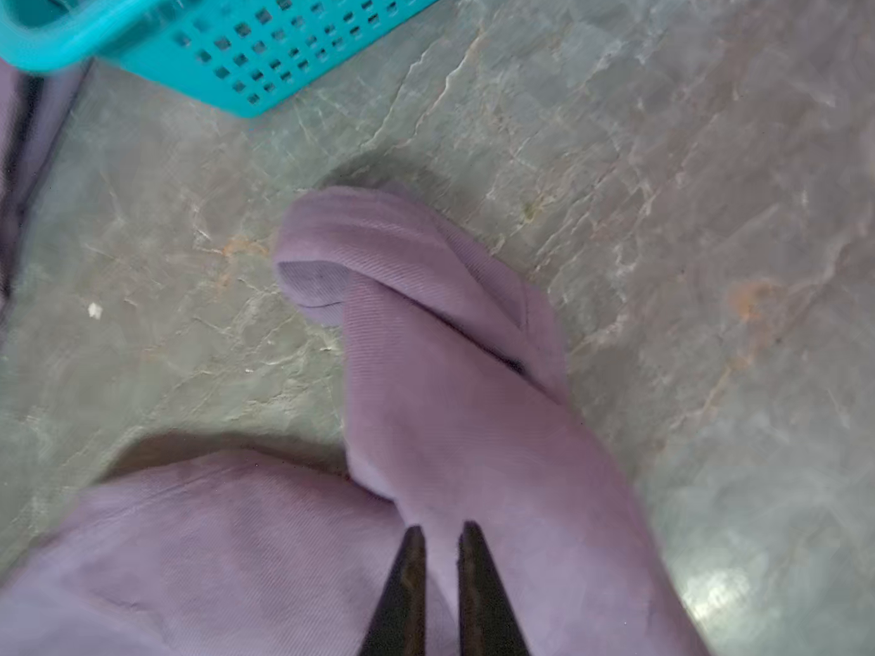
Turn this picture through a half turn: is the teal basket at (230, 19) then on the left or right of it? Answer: right
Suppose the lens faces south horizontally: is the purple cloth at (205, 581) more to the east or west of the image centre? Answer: east
